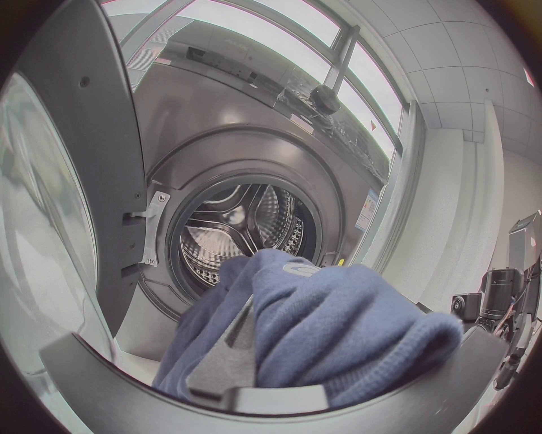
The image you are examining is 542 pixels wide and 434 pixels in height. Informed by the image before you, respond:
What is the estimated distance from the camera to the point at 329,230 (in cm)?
32.6

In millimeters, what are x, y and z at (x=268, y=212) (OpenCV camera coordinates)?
(-10, -13, 580)

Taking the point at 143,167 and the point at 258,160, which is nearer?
the point at 143,167

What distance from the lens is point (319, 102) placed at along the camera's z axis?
21.5 cm

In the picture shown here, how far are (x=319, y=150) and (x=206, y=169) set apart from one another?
19.8cm

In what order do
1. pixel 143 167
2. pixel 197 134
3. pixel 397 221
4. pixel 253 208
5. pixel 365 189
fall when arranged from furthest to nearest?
pixel 397 221
pixel 253 208
pixel 365 189
pixel 197 134
pixel 143 167

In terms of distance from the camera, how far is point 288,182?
0.251 meters

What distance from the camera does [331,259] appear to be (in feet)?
1.164

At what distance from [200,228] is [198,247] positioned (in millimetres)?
73

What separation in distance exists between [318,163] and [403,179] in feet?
6.471

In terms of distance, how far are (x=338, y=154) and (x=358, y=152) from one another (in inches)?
2.31

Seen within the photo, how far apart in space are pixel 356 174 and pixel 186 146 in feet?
1.108

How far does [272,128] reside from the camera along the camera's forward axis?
0.698 feet

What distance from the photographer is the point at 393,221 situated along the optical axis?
1.458m

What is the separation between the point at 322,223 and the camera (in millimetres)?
306

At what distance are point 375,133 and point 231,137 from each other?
366mm

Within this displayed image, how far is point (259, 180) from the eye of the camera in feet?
0.764

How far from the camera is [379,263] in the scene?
159.6cm

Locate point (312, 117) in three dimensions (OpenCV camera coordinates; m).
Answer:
(0.073, -0.172, 0.223)

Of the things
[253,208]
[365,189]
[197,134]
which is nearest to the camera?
[197,134]

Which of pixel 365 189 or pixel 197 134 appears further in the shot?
pixel 365 189

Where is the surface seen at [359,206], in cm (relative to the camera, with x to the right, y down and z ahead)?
(22.1, -2.4, 33.4)
